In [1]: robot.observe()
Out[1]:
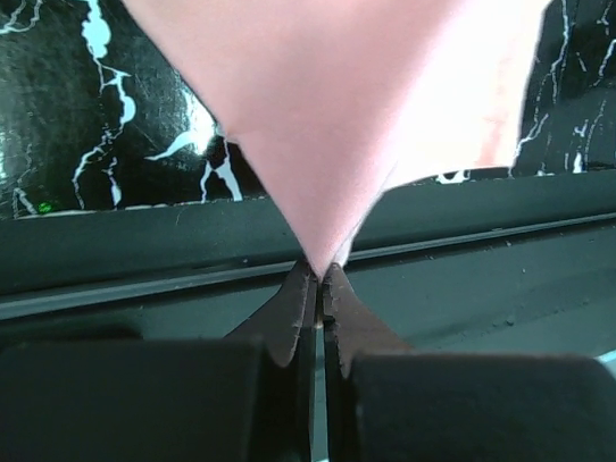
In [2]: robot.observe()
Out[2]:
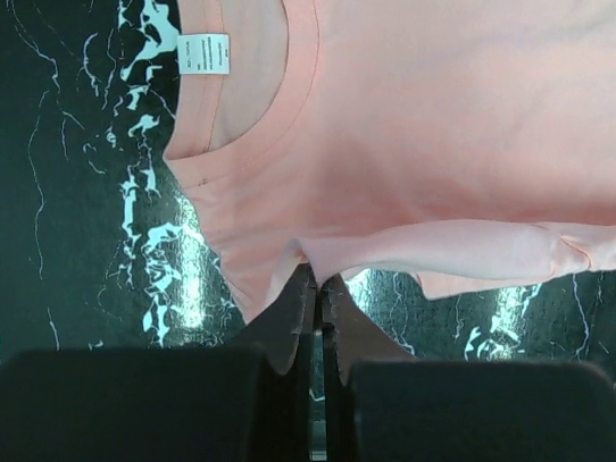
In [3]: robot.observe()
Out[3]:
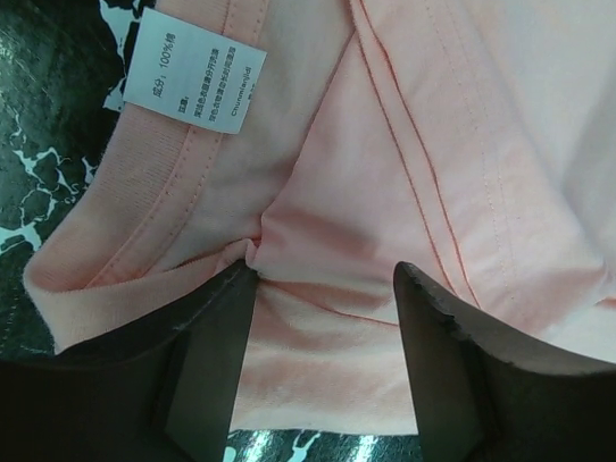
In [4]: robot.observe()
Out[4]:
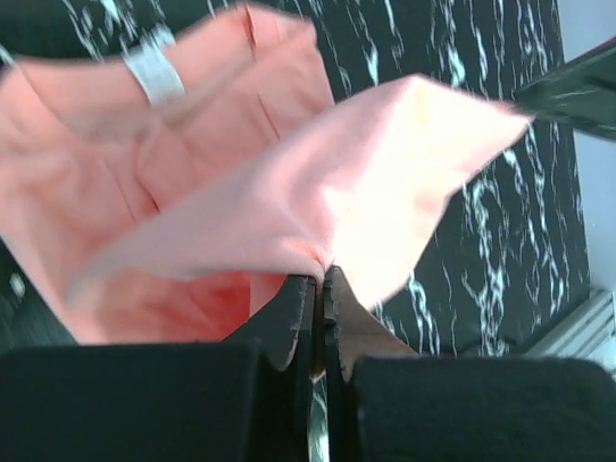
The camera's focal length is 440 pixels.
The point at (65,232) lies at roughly 0.254 m from the camera.
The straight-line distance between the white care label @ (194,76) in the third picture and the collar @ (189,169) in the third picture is 0.026 m.
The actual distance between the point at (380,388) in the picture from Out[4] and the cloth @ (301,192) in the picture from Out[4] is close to 0.123 m.
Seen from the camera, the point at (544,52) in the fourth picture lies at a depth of 0.578 m.
